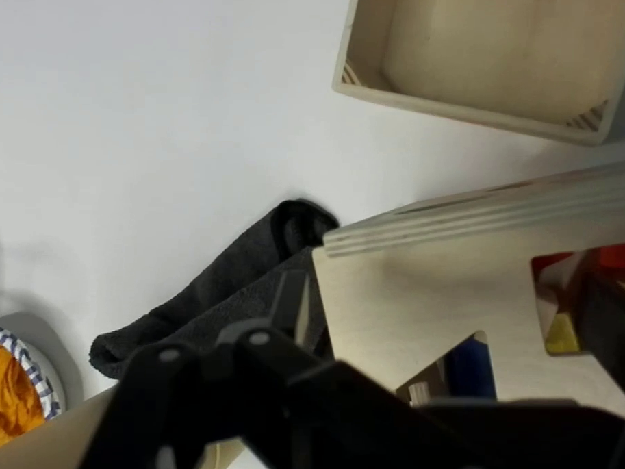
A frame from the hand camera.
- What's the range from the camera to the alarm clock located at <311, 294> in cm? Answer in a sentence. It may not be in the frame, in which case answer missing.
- missing
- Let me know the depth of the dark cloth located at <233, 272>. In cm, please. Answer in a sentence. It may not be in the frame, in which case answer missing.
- The dark cloth located at <233, 272> has a depth from the camera of 35.0 cm.
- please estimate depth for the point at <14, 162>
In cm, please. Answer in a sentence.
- The camera is separated from the point at <14, 162> by 45.2 cm.
